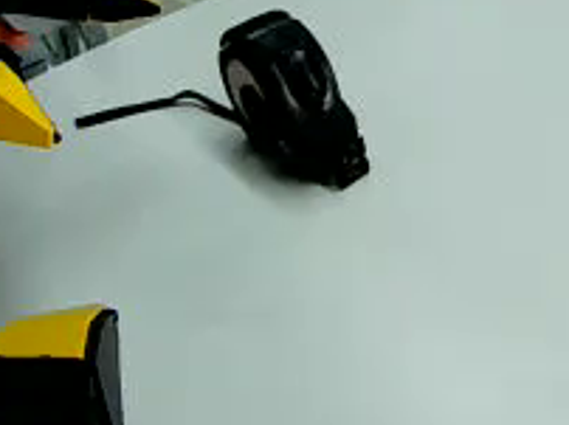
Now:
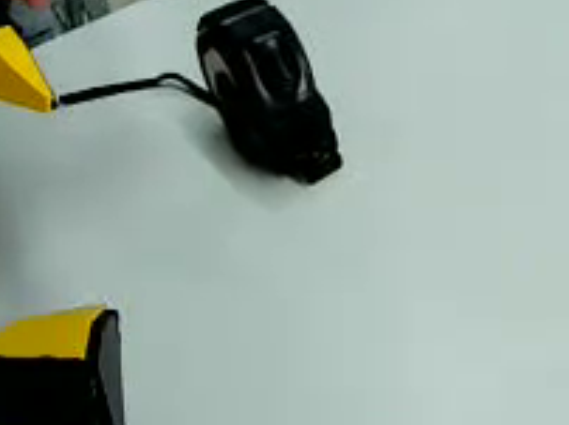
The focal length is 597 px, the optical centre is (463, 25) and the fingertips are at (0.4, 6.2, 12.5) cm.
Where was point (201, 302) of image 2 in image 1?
[221, 313]
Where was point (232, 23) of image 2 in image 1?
[258, 37]
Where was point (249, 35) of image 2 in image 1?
[276, 47]
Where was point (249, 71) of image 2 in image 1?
[277, 82]
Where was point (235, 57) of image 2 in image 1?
[262, 69]
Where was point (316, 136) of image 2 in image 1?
[345, 143]
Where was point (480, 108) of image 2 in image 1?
[496, 110]
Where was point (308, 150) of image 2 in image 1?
[338, 156]
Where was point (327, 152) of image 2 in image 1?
[355, 158]
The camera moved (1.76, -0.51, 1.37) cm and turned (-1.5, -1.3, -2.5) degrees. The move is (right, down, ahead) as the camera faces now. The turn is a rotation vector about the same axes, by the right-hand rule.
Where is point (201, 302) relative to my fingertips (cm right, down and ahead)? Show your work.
In image 1: (221, 313)
Lens distortion: too large to triangulate
Depth by eye ~ 23.0 cm
Right of the camera ~ -11.8 cm
Down from the camera ~ 12.5 cm
From the fingertips = (right, down, depth) - fingertips = (-11.8, 12.5, 23.0) - (0.4, 6.2, 12.5) = (-12.2, 6.3, 10.5) cm
Would closing now pinch that exact spot? no
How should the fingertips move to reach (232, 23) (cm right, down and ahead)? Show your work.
In image 1: (258, 37)
Lens distortion: too large to triangulate
Depth by eye ~ 31.1 cm
Right of the camera ~ -12.7 cm
Down from the camera ~ -0.1 cm
From the fingertips = (right, down, depth) - fingertips = (-12.7, -0.1, 31.1) - (0.4, 6.2, 12.5) = (-13.1, -6.3, 18.6) cm
Would closing now pinch that exact spot? no
